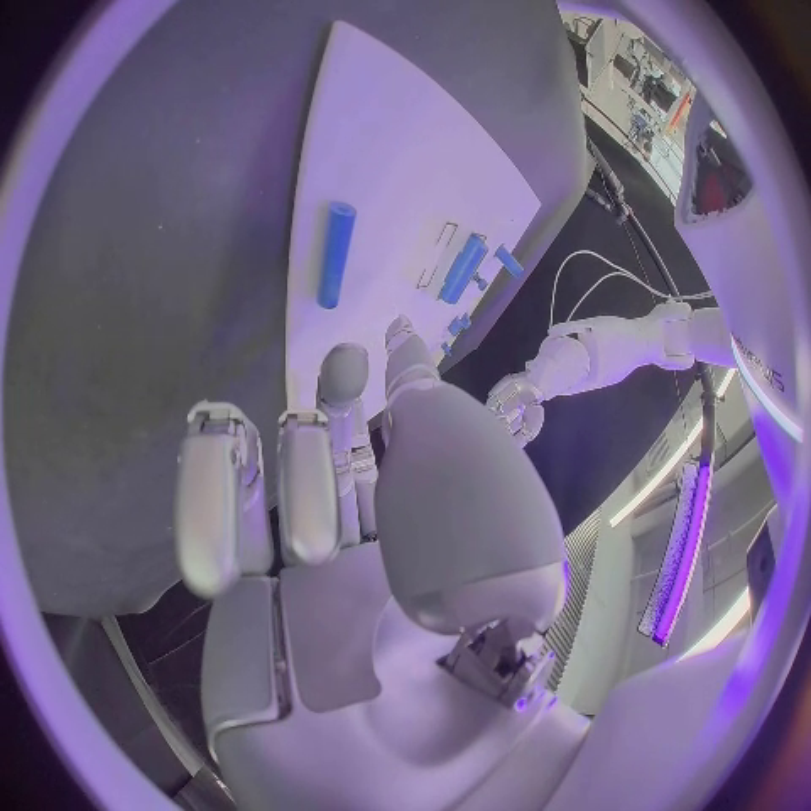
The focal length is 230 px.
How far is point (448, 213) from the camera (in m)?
0.17
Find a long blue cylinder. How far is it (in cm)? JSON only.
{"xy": [342, 215], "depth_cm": 9.1}
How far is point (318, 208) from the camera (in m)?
0.10
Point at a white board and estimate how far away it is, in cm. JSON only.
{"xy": [367, 156], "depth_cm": 9.1}
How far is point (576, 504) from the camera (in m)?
0.93
